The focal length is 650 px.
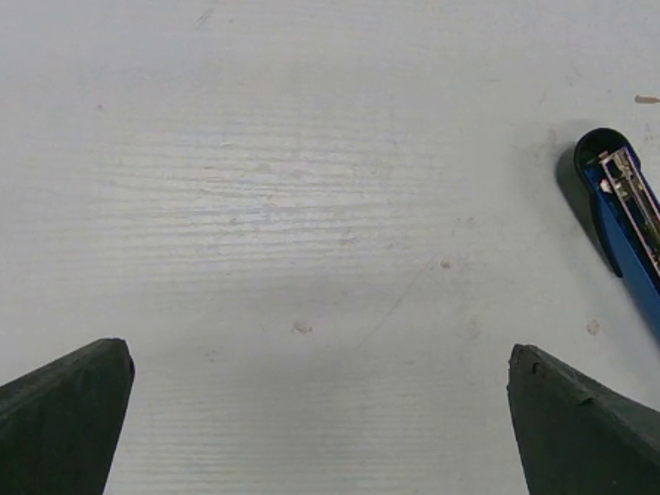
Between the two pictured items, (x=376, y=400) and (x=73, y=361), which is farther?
(x=376, y=400)

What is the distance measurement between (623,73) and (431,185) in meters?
0.11

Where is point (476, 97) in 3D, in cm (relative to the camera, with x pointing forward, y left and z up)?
(29.8, -6.7, 6.8)

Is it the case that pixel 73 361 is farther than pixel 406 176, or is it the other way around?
pixel 406 176

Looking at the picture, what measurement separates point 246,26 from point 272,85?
0.03m

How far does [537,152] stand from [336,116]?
3.72 inches

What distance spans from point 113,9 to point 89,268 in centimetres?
11.3

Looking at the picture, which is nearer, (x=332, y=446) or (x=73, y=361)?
(x=73, y=361)

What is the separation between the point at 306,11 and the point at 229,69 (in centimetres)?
4.3

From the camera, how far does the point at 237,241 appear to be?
0.944 ft

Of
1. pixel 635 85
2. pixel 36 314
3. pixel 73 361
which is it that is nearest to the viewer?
pixel 73 361

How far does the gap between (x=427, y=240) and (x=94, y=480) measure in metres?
0.20

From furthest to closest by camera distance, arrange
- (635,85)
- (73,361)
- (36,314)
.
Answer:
(635,85), (36,314), (73,361)

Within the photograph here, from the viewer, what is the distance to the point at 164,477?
0.28m

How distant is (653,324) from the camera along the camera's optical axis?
302 millimetres

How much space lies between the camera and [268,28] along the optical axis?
0.29 metres

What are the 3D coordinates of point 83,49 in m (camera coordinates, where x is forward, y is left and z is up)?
(0.284, 0.107, 0.086)

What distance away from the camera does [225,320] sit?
11.28 inches

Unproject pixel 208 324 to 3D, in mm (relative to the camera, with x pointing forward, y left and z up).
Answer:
(286, 54, -35)

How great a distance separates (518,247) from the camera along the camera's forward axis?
29.8cm

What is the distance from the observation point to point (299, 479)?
287mm

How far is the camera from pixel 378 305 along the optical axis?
29.2 cm

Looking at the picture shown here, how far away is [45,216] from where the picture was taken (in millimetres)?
282
